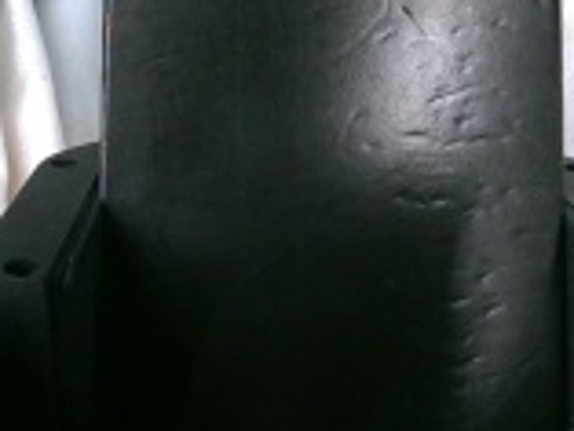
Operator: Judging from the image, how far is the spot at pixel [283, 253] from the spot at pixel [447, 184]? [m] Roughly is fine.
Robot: Approx. 0.02 metres.
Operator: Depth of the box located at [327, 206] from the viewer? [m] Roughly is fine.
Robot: Approx. 0.09 metres.
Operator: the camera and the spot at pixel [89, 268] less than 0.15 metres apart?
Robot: Yep.
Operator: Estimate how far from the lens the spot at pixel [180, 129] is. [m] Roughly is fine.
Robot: Approx. 0.09 metres.
